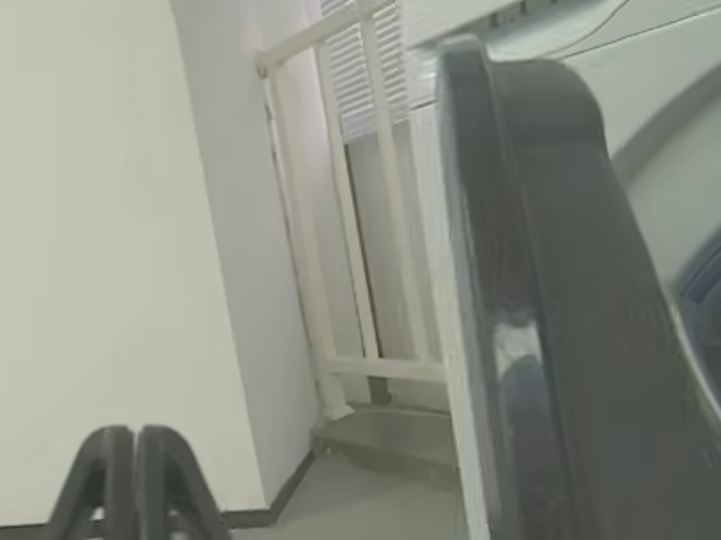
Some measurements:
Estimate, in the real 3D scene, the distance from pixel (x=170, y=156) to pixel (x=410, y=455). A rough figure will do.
3ft

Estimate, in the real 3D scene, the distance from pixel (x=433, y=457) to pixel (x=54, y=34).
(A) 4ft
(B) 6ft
A

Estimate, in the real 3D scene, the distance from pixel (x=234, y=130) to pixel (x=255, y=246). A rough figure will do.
1ft

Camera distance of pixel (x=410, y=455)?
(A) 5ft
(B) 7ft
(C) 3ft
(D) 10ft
B

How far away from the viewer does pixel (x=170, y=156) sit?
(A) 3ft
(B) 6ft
B

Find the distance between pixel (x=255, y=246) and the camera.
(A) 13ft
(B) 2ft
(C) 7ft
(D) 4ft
C

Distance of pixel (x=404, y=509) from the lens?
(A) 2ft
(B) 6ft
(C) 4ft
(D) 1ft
B

